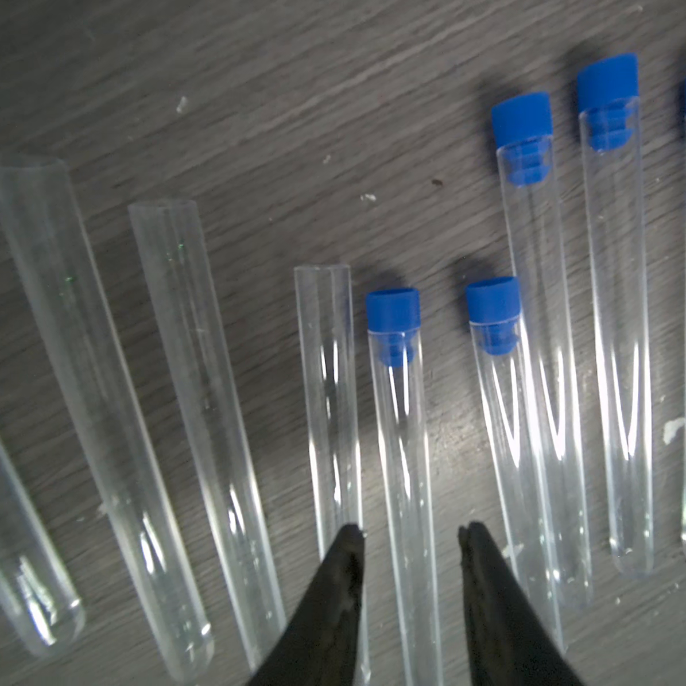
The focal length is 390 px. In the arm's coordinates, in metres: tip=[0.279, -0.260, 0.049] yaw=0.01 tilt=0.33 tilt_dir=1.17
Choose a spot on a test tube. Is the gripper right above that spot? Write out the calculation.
Test tube: at (30, 182)
Going straight down, the gripper lands at: (386, 474)
Error right in the picture ≈ -0.093 m
Error up in the picture ≈ 0.085 m
Picture right, in the arm's axes = (cos(yaw), sin(yaw)) = (cos(0.01), sin(0.01)) = (1.000, 0.010)
Picture up, in the arm's axes = (-sin(yaw), cos(yaw)) = (-0.010, 1.000)
Move = error right × picture right + error up × picture up = -0.093 × (1.000, 0.010) + 0.085 × (-0.010, 1.000) = (-0.094, 0.084) m
New position = tip + move = (0.279, -0.260) + (-0.094, 0.084) = (0.185, -0.176) m
Distance to move = √((-0.094)² + 0.084²) = 0.126 m
Lined up (within 0.02 m)? 0.126 ≥ 0.02, so no
